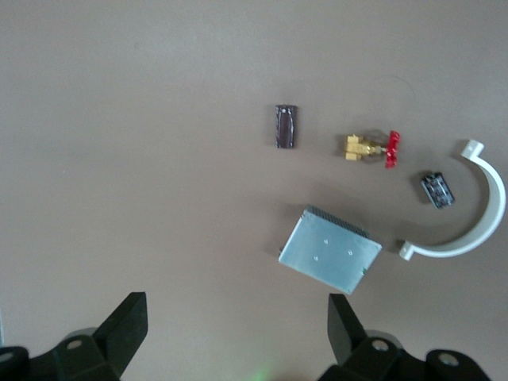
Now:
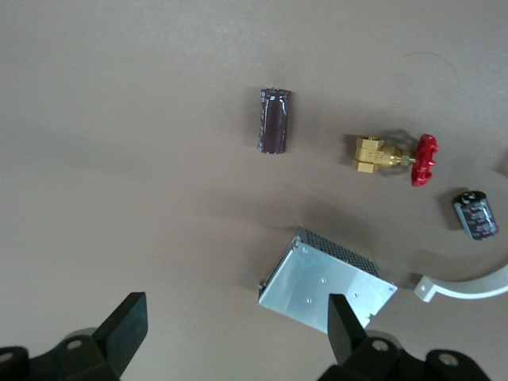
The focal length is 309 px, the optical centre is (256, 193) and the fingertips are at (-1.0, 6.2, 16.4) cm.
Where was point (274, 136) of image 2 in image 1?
[285, 137]
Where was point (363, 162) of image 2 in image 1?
[349, 152]
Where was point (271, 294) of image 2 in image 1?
[287, 254]
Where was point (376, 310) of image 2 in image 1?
[368, 265]
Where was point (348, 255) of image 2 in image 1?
[344, 224]
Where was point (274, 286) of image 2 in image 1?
[289, 247]
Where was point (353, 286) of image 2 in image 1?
[348, 246]
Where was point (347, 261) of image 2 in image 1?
[342, 226]
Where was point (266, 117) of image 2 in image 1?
[279, 124]
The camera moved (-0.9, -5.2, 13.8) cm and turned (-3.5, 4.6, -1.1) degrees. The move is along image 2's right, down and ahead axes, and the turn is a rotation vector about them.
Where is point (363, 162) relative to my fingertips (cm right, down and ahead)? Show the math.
Same point in image 1: (349, 152)
Lens distortion: small
Corrected for the turn = (349, 152) rotated by (3.5, -4.6, 1.1) degrees = (324, 135)
Disparity in x = 324 - 363 = -39 px
Pixels from centre = 324 - 256 = 68 px
Depth = (focal length * move right - pixels from centre * move ahead) / disparity = (309 * (-0.9) - 68 * 13.8) / (-39) = (-278.1 - 938.4) / (-39) = -1216.5 / (-39) = 31.2 cm
Right of the camera = (x - centre x) * depth / focal length = (363 - 256) * 31.2 / 309 = 10.8 cm
Down from the camera = (y - centre y) * depth / focal length = (162 - 193) * 31.2 / 309 = -3.1 cm
Offset = (right, down, depth) - fingertips = (10.8, -3.1, 31.2) - (-1.0, 6.2, 16.4) = (11.8, -9.3, 14.8) cm
Would closing now pinch that exact spot? no
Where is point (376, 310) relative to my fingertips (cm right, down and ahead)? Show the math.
Same point in image 1: (368, 265)
Lens distortion: small
Corrected for the turn = (368, 265) rotated by (3.5, -4.6, 1.1) degrees = (338, 246)
Disparity in y = 246 - 310 = -64 px
Pixels from centre = 246 - 193 = 53 px
Depth = (focal length * move down - pixels from centre * move ahead) / disparity = (309 * (-5.2) - 53 * 13.8) / (-64) = (-1606.8 - 731.4) / (-64) = -2338.2 / (-64) = 36.5 cm
Right of the camera ~ 14.4 cm
Down from the camera ~ 14.0 cm
Offset = (right, down, depth) - fingertips = (14.4, 14.0, 36.5) - (-1.0, 6.2, 16.4) = (15.4, 7.8, 20.1) cm
Would closing now pinch that exact spot? no
